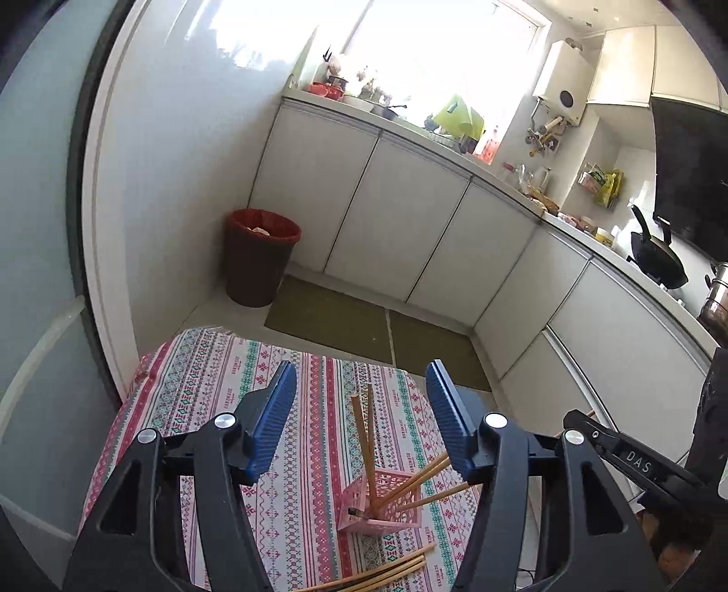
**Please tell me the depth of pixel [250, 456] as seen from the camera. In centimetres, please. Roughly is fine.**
About 7 centimetres.

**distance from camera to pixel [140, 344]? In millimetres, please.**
I'd estimate 500 millimetres.

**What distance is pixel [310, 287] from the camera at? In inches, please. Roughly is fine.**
About 48 inches from the camera.

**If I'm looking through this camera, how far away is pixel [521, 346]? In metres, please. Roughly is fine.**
Roughly 1.00 metres from the viewpoint.

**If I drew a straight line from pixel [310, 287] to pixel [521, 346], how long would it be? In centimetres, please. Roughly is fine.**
Best guess: 93 centimetres.

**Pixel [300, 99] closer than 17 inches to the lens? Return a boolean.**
false

